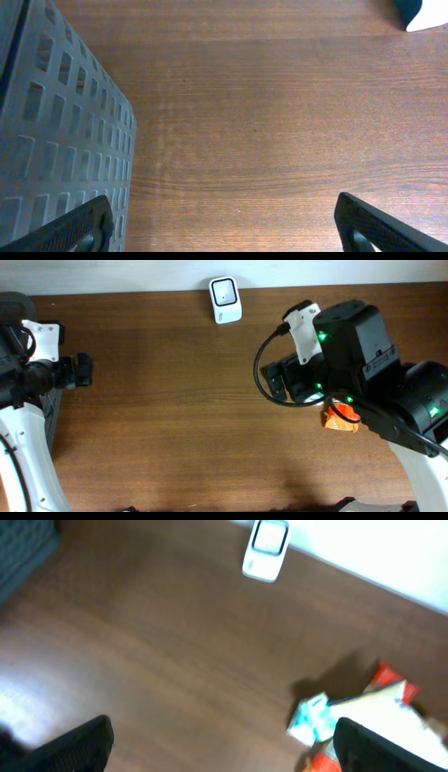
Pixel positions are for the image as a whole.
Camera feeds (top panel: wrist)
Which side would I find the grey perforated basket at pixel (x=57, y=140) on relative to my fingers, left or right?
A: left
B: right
A
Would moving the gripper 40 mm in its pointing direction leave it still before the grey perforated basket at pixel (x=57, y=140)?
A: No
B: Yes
B
